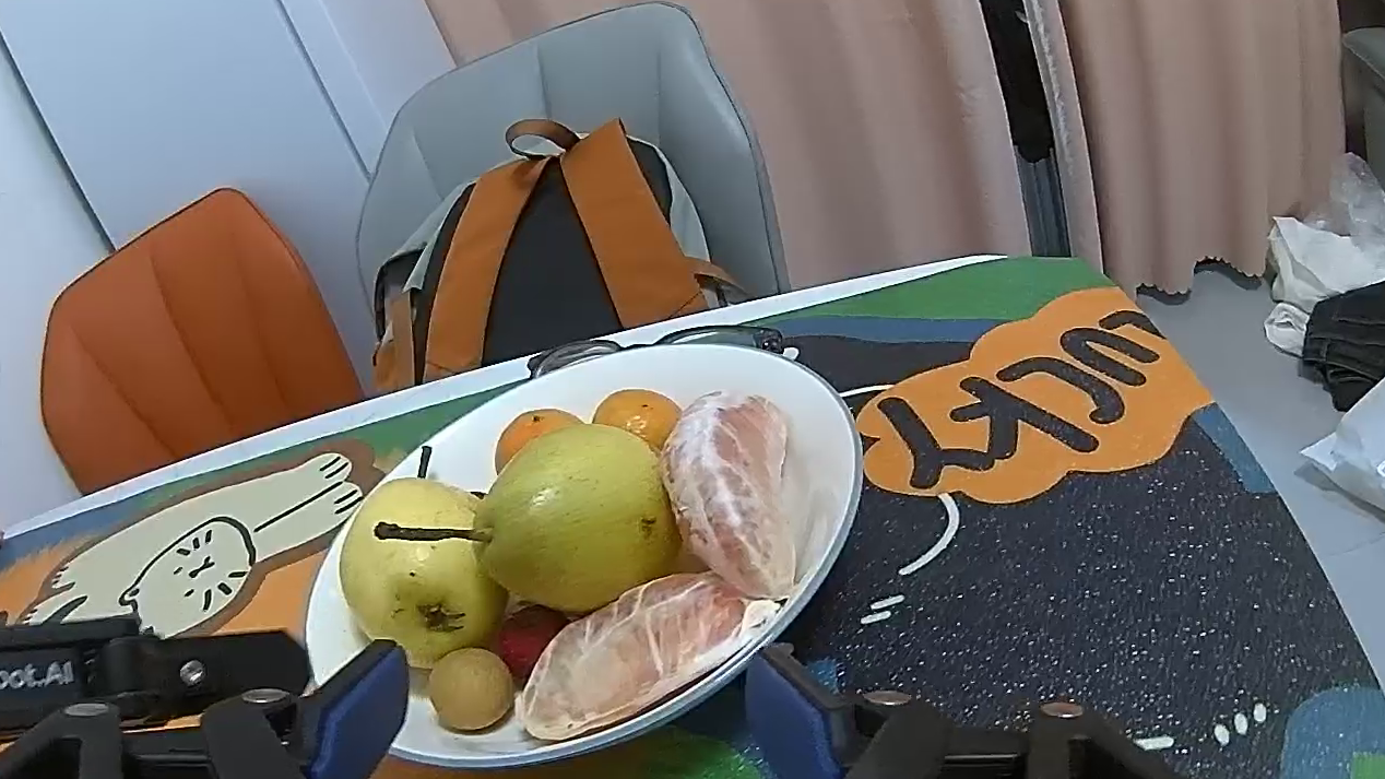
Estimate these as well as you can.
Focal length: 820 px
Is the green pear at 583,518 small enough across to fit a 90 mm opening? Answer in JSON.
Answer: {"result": true}
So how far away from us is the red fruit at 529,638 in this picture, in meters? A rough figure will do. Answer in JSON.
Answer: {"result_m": 0.26}
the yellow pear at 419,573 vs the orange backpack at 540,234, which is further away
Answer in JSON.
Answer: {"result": "orange backpack"}
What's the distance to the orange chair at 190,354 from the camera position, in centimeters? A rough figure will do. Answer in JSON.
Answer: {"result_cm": 110}
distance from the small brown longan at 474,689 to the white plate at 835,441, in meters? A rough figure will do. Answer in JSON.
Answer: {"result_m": 0.14}
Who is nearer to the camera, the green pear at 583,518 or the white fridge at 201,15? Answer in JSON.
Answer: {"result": "green pear"}
